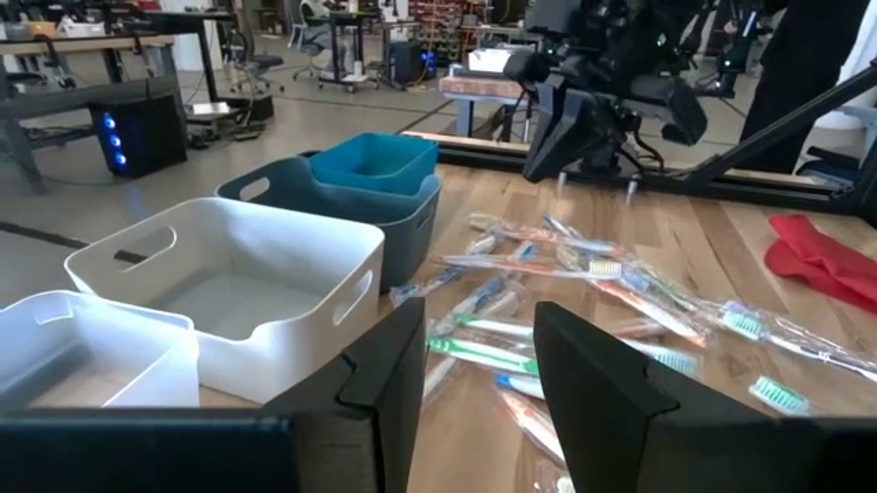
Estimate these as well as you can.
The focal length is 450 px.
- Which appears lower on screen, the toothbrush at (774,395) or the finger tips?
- the toothbrush at (774,395)
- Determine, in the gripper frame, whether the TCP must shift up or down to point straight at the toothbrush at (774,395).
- down
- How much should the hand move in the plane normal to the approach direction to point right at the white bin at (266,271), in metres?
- 0.180 m to the left; 0.109 m down
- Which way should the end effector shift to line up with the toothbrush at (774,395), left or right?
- right
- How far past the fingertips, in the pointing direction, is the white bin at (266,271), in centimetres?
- 29.7 cm
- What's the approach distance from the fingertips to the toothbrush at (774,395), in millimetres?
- 163 mm
